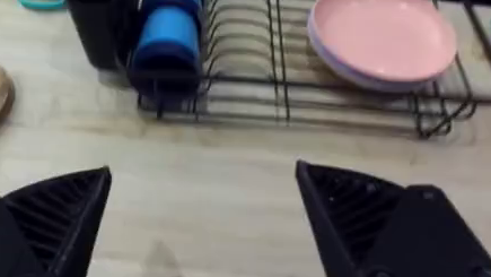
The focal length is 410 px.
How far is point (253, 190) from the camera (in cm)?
44.5
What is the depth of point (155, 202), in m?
0.430
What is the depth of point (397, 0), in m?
0.561
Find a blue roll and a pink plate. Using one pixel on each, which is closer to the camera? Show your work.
Blue roll: at (168, 0), depth ≈ 47.0 cm
Pink plate: at (383, 33), depth ≈ 54.8 cm
Compare the depths: 47.0 < 54.8
Closer to the camera: blue roll
